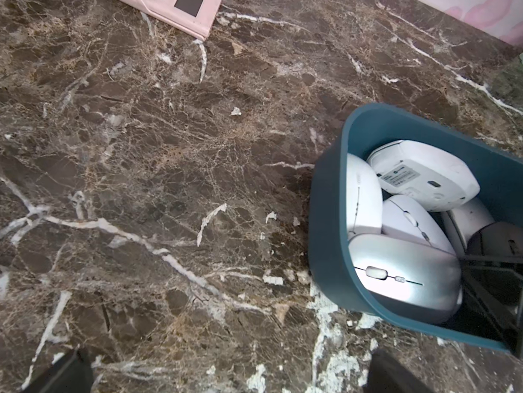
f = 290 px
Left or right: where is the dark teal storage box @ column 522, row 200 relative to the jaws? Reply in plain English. To center on the dark teal storage box @ column 522, row 200, the arm must translate right.
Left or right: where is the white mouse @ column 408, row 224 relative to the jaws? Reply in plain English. To center on the white mouse @ column 408, row 224, the arm must translate right.
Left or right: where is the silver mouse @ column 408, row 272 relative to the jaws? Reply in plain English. To center on the silver mouse @ column 408, row 272, the arm must translate right.
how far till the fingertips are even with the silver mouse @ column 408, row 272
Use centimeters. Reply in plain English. The axial distance from the jaws to the silver mouse @ column 408, row 272 is 11 cm.
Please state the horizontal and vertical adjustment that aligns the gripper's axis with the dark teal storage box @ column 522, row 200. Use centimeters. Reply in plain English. In the gripper's own frame, pointing the fingers straight at the dark teal storage box @ column 522, row 200 calls for a shift of 29 cm to the right and 4 cm down.
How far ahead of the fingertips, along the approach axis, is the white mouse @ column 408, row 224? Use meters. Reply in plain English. Counting only the direction the gripper points, the white mouse @ column 408, row 224 is ahead of the jaw tips by 0.16 m.
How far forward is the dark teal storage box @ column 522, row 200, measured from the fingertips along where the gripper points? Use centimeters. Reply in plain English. The dark teal storage box @ column 522, row 200 lies ahead of the gripper tips, along the gripper axis, by 19 cm.
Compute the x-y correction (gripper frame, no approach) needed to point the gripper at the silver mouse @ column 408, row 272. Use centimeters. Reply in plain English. The alignment correction needed for the silver mouse @ column 408, row 272 in the gripper's own frame is 14 cm to the right and 6 cm down.
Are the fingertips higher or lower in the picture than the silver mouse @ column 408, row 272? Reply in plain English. In the picture, the fingertips appear lower than the silver mouse @ column 408, row 272.
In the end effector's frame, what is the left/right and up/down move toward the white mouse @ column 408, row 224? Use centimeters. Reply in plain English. The alignment correction needed for the white mouse @ column 408, row 224 in the gripper's frame is 17 cm to the right and 5 cm down.
